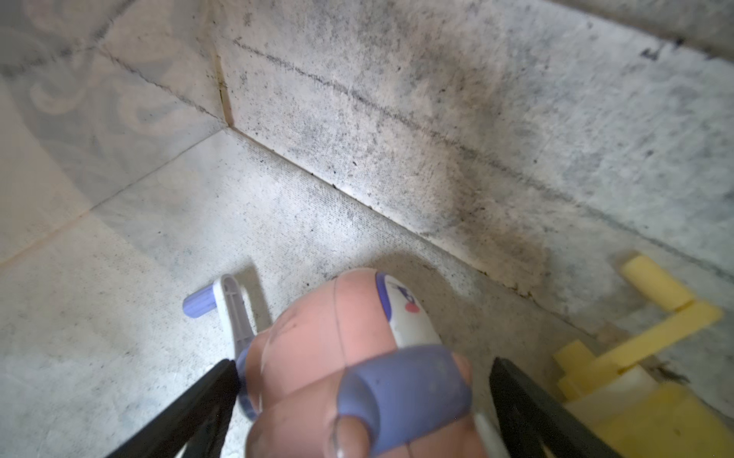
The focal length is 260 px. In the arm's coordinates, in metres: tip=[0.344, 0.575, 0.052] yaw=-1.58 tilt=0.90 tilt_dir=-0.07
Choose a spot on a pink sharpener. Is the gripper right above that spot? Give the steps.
Pink sharpener: pixel (318, 329)
Going straight down, the gripper lands at: (366, 373)
Gap right in the picture ≈ -0.016 m
Gap up in the picture ≈ 0.013 m
Picture right, in the arm's axes = (cos(yaw), sin(yaw)) = (cos(-1.58), sin(-1.58)) = (-0.009, -1.000)
Picture up, in the arm's axes = (-sin(yaw), cos(yaw)) = (1.000, -0.009)
Move = gap right × picture right + gap up × picture up = -0.016 × (-0.009, -1.000) + 0.013 × (1.000, -0.009) = (0.013, 0.016) m
New position = tip + move = (0.344, 0.575) + (0.013, 0.016) = (0.357, 0.591) m
Distance to move = √(0.013² + 0.016²) = 0.021 m
Lined up (within 0.02 m)? 0.021 ≥ 0.02, so no
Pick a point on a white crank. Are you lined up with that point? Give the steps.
White crank: pixel (234, 306)
Going straight down, the gripper lands at: (366, 373)
Gap right in the picture ≈ -0.059 m
Gap up in the picture ≈ 0.024 m
Picture right, in the arm's axes = (cos(yaw), sin(yaw)) = (cos(-1.58), sin(-1.58)) = (-0.009, -1.000)
Picture up, in the arm's axes = (-sin(yaw), cos(yaw)) = (1.000, -0.009)
Move = gap right × picture right + gap up × picture up = -0.059 × (-0.009, -1.000) + 0.024 × (1.000, -0.009) = (0.025, 0.059) m
New position = tip + move = (0.344, 0.575) + (0.025, 0.059) = (0.369, 0.634) m
Distance to move = √(0.025² + 0.059²) = 0.064 m
Lined up (within 0.02 m)? 0.064 ≥ 0.02, so no
